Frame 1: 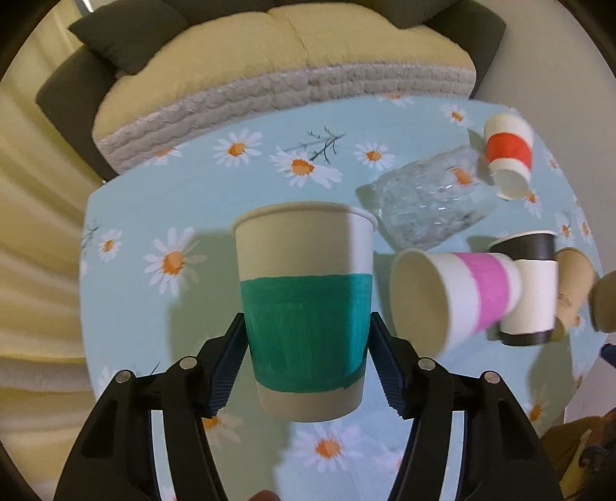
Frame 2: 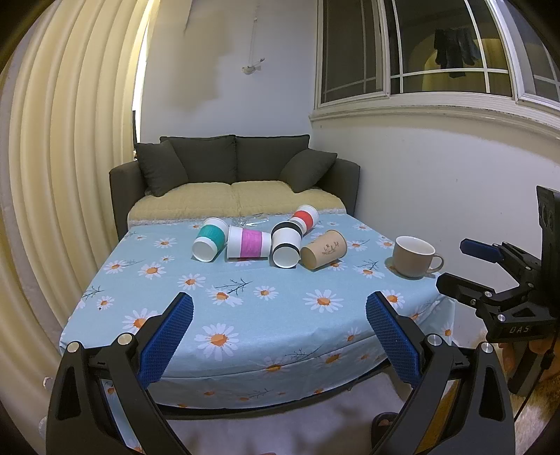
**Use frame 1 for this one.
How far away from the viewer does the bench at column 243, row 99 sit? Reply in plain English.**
The z-distance from the camera to the bench at column 243, row 99 is 45.6 centimeters.

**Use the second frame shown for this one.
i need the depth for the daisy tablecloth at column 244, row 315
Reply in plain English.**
Relative to the camera, the daisy tablecloth at column 244, row 315 sits at a depth of 31.5 centimeters.

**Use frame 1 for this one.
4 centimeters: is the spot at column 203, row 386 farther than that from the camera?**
yes

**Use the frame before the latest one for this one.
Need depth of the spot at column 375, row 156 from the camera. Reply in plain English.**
Relative to the camera, the spot at column 375, row 156 sits at a depth of 22.1 centimeters.

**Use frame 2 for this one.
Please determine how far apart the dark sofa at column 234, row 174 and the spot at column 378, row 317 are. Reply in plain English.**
The dark sofa at column 234, row 174 and the spot at column 378, row 317 sit about 147.7 centimeters from each other.

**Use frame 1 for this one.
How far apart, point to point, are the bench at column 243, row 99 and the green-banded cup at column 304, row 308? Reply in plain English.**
The real-world distance between the bench at column 243, row 99 and the green-banded cup at column 304, row 308 is approximately 56.0 centimeters.

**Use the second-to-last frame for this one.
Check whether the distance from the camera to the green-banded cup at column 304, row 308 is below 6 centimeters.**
no

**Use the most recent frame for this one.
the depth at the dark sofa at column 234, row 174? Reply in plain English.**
The dark sofa at column 234, row 174 has a depth from the camera of 144.9 centimeters.

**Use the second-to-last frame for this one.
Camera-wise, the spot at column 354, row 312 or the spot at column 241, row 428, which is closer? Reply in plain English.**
Comparing how far the spot at column 354, row 312 and the spot at column 241, row 428 are from the camera, the nearer is the spot at column 354, row 312.

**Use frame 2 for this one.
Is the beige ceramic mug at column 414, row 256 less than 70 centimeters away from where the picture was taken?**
yes

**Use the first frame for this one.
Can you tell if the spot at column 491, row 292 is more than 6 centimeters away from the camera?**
yes

